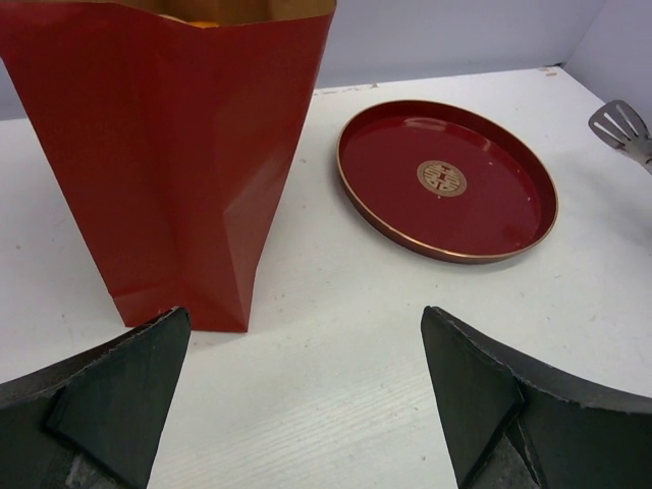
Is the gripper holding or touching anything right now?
No, its fingers are open with nothing between them.
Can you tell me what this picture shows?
A gripper's two dark fingers are open over a white tabletop with a tall red bag, a round dark red tray with a gold emblem, and a slotted metal utensil at the right edge.
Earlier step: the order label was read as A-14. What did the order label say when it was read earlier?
The order label said A-14.
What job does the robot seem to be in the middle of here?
It seems to be moving items between an open bag and a round tray, though the exact step isn't clear.
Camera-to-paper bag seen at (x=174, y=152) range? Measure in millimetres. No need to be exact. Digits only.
236
